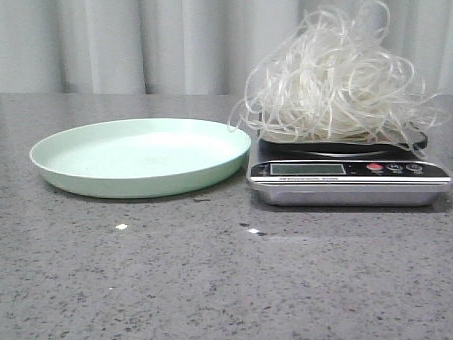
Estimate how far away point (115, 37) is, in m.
0.73
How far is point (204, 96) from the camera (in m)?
0.77
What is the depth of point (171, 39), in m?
0.79
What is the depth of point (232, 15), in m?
0.79
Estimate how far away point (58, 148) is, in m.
0.45
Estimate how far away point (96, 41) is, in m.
0.74
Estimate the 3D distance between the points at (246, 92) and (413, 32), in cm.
28.6
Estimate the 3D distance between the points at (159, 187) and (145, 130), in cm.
17.7
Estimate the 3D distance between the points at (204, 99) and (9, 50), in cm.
29.9
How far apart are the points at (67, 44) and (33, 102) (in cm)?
11.4
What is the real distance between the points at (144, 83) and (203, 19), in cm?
14.7
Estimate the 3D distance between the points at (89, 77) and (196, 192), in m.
0.55
